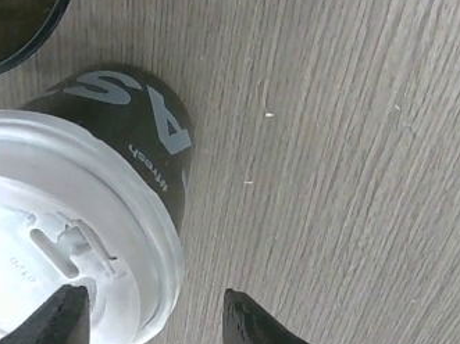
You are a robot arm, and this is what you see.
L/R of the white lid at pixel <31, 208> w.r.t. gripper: left
